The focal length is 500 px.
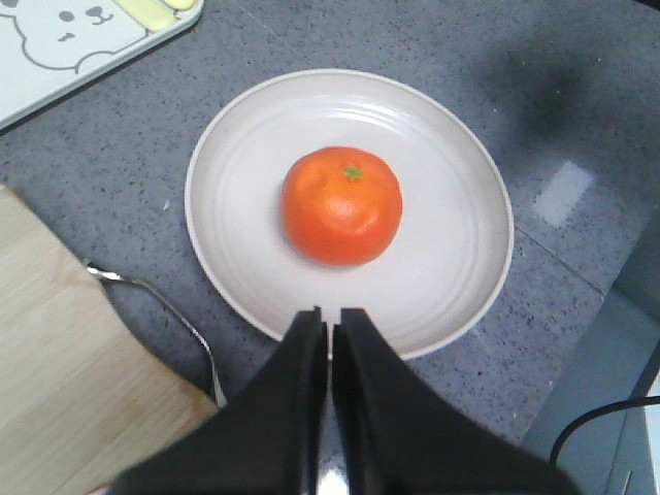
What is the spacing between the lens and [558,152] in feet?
1.267

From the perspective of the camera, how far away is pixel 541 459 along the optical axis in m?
0.063

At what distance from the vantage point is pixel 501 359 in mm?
304

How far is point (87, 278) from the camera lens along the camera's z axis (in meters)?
0.262

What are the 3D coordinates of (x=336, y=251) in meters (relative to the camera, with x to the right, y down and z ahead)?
(0.003, 0.014, 0.272)

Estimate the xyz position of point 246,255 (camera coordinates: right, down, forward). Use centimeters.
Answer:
(-5.0, 1.8, 30.1)

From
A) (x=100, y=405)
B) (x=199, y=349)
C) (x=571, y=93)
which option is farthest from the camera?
(x=571, y=93)

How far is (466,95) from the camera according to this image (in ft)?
1.301

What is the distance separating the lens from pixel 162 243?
0.972ft

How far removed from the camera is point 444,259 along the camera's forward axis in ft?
1.070

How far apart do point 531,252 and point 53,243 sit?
291mm

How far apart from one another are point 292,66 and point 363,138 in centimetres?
7.8

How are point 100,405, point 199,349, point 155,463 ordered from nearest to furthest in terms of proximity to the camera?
1. point 155,463
2. point 100,405
3. point 199,349

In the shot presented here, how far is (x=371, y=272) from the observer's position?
314 millimetres

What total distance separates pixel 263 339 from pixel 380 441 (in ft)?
0.732

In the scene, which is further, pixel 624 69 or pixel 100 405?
pixel 624 69

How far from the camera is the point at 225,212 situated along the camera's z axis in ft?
1.007

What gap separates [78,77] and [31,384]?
184mm

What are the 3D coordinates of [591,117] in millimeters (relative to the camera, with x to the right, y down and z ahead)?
(209, -86, 409)

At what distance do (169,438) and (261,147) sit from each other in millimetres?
181

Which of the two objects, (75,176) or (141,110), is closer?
(75,176)

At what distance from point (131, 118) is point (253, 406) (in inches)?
11.61

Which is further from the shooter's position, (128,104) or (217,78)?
(217,78)
